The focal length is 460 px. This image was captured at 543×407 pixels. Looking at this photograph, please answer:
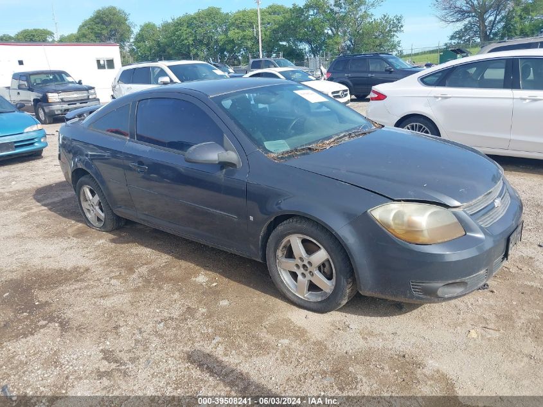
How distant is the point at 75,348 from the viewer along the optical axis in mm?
3072

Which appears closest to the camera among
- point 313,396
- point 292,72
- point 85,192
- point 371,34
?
point 313,396

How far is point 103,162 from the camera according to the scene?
461cm

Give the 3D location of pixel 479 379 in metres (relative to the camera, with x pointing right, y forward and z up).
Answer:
(1.16, 2.56, -0.98)

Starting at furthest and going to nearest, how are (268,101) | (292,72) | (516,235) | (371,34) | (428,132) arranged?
(371,34) > (292,72) > (428,132) > (268,101) > (516,235)

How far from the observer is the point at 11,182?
7848 millimetres

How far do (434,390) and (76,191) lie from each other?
14.2 ft

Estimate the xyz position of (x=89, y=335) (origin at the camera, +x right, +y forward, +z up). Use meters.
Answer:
(-1.28, 3.20, -0.93)

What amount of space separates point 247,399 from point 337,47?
54961mm

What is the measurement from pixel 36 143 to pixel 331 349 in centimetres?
854

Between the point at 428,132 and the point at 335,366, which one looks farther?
the point at 428,132

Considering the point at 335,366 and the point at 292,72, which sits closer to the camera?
the point at 335,366

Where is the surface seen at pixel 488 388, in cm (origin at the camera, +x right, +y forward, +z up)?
(119, 250, -101)

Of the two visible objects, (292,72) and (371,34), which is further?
(371,34)

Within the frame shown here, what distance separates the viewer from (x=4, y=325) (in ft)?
11.2

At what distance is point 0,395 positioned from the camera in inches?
105

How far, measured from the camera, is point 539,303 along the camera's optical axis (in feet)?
10.5

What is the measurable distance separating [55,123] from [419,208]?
15769 mm

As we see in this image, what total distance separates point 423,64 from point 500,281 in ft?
89.7

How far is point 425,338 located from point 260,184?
1.51 meters

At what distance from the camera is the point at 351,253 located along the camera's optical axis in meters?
2.89

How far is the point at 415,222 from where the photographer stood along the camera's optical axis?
2748mm

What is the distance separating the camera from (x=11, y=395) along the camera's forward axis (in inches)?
105
